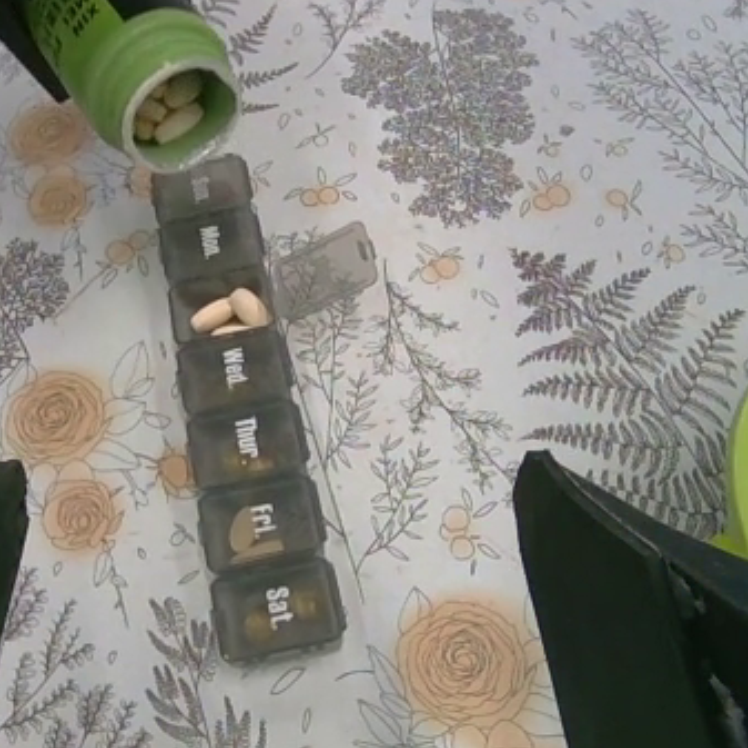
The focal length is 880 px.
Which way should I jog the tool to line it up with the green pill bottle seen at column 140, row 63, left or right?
Relative to my fingers, the green pill bottle seen at column 140, row 63 is on my left.
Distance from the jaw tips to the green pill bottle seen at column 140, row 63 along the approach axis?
Moving straight along its axis, the tool tip reaches the level of the green pill bottle seen at column 140, row 63 after 0.150 meters.
